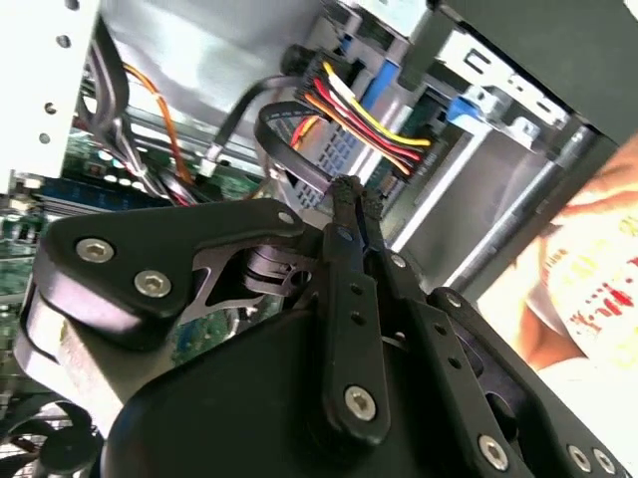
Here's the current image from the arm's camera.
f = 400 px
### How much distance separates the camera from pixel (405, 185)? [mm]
roughly 188 mm

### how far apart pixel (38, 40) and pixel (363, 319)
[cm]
roughly 11.1 cm

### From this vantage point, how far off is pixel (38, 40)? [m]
roughly 0.104 m

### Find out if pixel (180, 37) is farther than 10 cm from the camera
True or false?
true

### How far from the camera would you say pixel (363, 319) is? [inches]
roughly 3.3 in

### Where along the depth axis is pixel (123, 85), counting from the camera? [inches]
roughly 6.0 in

